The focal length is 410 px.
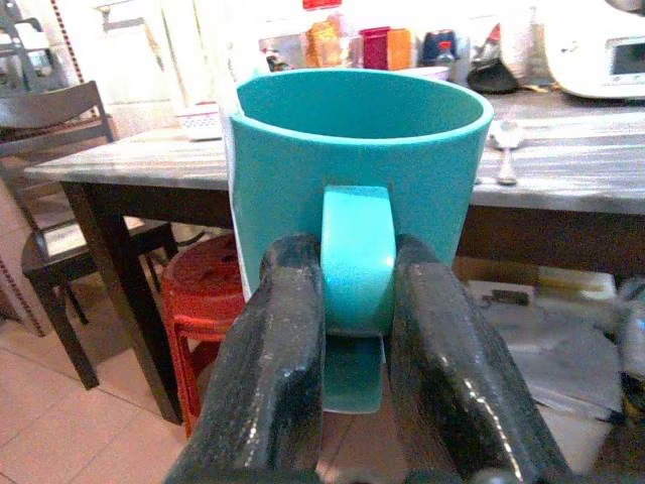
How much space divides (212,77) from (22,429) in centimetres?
112.8

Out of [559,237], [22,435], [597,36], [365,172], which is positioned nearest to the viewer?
[365,172]

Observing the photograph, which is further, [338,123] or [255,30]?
[255,30]

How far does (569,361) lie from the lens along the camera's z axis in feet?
2.554

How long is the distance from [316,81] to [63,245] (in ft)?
4.113

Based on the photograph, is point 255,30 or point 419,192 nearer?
point 419,192

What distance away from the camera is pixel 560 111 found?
2.115 feet

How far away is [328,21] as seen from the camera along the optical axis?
992 millimetres

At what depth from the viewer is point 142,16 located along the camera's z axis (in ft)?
4.399

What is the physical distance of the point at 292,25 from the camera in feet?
3.472

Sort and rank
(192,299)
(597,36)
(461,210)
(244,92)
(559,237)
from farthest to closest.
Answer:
(192,299)
(597,36)
(559,237)
(244,92)
(461,210)

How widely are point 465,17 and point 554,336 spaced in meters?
0.723

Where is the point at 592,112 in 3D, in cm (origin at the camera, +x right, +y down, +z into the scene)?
(40.5, -18.7, 61.3)

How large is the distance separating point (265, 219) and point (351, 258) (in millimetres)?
35

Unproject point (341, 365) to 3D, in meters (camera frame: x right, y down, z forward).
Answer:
(0.004, 0.028, 0.088)

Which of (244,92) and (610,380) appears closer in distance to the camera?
(244,92)

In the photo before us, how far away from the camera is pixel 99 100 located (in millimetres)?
1371

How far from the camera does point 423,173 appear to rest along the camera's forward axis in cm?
9.4

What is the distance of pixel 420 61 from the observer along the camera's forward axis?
96.2 centimetres

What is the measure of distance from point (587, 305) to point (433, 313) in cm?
98.7

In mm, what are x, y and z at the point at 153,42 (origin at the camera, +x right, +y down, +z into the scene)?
(-531, -614, 1294)

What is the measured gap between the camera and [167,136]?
2.918 feet

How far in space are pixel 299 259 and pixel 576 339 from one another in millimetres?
919
